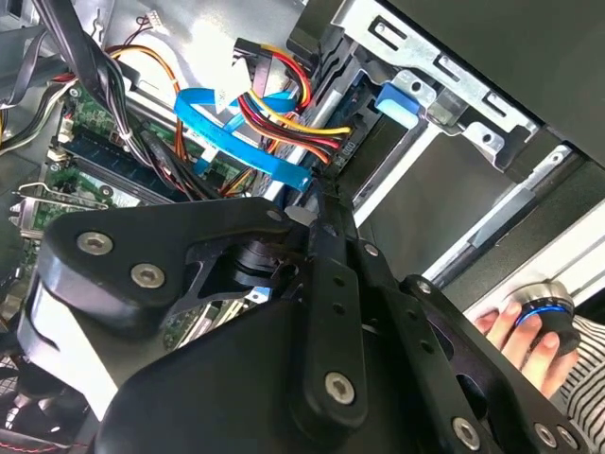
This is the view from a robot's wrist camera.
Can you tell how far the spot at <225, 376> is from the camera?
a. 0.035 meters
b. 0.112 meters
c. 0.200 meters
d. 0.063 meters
d
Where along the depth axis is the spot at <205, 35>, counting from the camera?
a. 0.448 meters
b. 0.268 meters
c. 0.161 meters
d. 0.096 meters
b
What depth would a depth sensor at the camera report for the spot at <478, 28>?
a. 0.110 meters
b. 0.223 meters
a
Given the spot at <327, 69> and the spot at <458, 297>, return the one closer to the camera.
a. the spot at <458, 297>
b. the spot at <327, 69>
a
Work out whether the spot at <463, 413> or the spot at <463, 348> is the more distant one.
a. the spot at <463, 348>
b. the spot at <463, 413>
a
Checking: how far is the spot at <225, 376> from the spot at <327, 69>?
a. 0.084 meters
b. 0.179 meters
b
